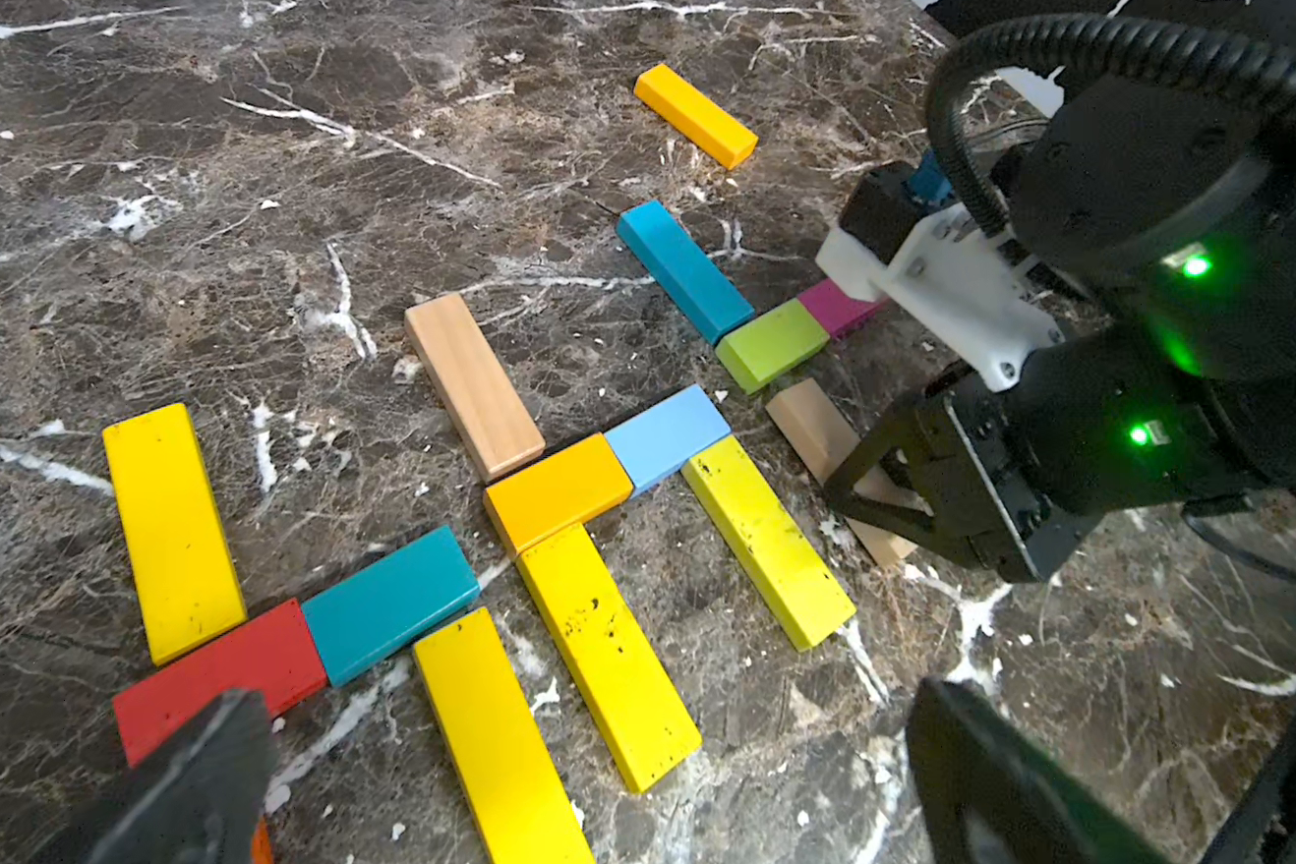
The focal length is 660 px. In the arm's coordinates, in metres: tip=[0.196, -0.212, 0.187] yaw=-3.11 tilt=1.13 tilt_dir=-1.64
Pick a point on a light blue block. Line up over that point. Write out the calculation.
Light blue block: pixel (671, 431)
Where the gripper would land: (474, 805)
Offset right in the image ≈ 0.079 m
Offset up in the image ≈ 0.141 m
Image right, in the arm's axes = (cos(yaw), sin(yaw)) = (cos(-3.11), sin(-3.11)) = (-1.000, -0.032)
Image up, in the arm's axes = (-sin(yaw), cos(yaw)) = (0.032, -1.000)
Move = offset right · image right + offset up · image up = 0.079 · (-1.000, -0.032) + 0.141 · (0.032, -1.000) = (-0.074, -0.144) m
Goal = tip + move = (0.196, -0.212) + (-0.074, -0.144) = (0.122, -0.356) m
Distance to move = √((-0.074)² + (-0.144)²) = 0.162 m
Lined up before moving (within 0.02 m)? 0.162 ≥ 0.02, so no
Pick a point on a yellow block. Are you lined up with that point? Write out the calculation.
Yellow block: pixel (513, 786)
Where the gripper would land: (474, 805)
Offset right in the image ≈ 0.013 m
Offset up in the image ≈ 0.005 m
Image right, in the arm's axes = (cos(yaw), sin(yaw)) = (cos(-3.11), sin(-3.11)) = (-1.000, -0.032)
Image up, in the arm's axes = (-sin(yaw), cos(yaw)) = (0.032, -1.000)
Move = offset right · image right + offset up · image up = 0.013 · (-1.000, -0.032) + 0.005 · (0.032, -1.000) = (-0.013, -0.005) m
Goal = tip + move = (0.196, -0.212) + (-0.013, -0.005) = (0.183, -0.217) m
Distance to move = √((-0.013)² + (-0.005)²) = 0.014 m
Lined up (within 0.02 m)? 0.014 < 0.02, so yes
